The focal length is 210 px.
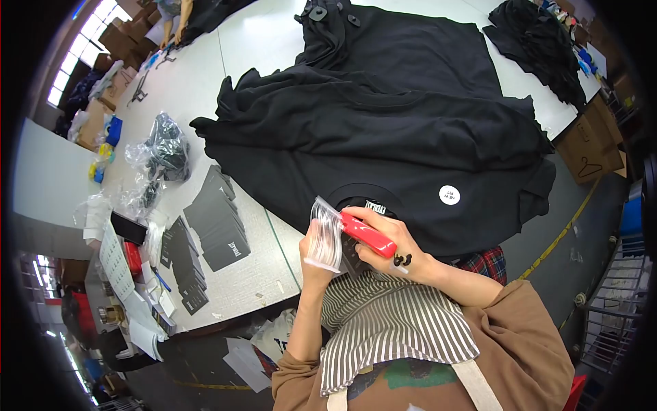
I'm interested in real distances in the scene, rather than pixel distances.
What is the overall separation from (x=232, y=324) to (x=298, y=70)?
5.158 ft

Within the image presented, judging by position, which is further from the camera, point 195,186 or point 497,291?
point 195,186

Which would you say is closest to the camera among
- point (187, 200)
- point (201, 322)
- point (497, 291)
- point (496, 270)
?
point (497, 291)

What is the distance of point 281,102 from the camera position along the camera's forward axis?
35.0 centimetres

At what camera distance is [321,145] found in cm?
38.2

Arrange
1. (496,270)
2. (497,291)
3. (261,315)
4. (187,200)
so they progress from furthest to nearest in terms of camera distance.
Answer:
(261,315) → (496,270) → (187,200) → (497,291)

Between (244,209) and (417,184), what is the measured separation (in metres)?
0.38

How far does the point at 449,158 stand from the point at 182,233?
678 millimetres

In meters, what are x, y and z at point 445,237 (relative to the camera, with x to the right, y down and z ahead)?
(0.185, 0.052, 0.322)

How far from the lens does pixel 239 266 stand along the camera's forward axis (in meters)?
0.44

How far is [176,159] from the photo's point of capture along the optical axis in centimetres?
44.5

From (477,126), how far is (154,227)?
3.028 ft

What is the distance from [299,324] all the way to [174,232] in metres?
0.46

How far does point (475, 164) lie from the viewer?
0.33 meters

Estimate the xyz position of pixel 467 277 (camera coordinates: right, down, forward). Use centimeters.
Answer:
(22.0, 11.8, 29.1)

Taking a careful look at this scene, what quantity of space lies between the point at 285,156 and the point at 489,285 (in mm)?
451

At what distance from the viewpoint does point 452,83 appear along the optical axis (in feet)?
1.31

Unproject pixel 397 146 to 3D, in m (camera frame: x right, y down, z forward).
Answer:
(0.110, -0.109, 0.360)

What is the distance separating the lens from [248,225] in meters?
0.46

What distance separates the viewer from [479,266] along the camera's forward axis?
581 millimetres

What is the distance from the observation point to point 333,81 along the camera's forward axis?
1.258 ft

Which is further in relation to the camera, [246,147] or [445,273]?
[246,147]

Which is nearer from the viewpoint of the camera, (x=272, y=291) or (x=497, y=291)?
(x=497, y=291)
